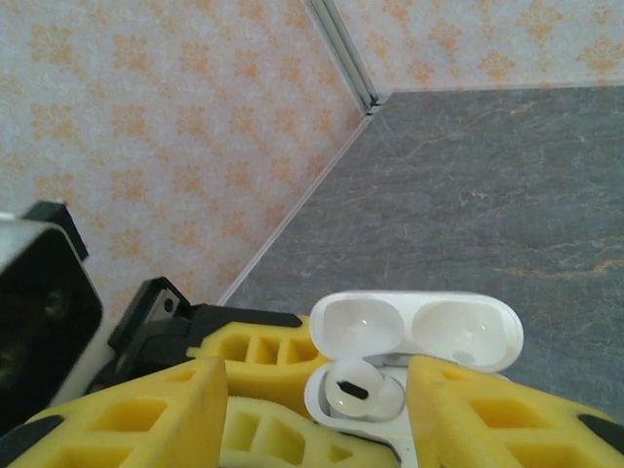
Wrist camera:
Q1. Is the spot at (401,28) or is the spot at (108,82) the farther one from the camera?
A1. The spot at (401,28)

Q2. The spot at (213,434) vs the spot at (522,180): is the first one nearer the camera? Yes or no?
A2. Yes

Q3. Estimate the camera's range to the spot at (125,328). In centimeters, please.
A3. 14.8 centimeters

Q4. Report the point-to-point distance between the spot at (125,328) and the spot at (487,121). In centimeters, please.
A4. 58.9 centimeters

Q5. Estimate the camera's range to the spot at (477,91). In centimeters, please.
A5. 64.4 centimeters

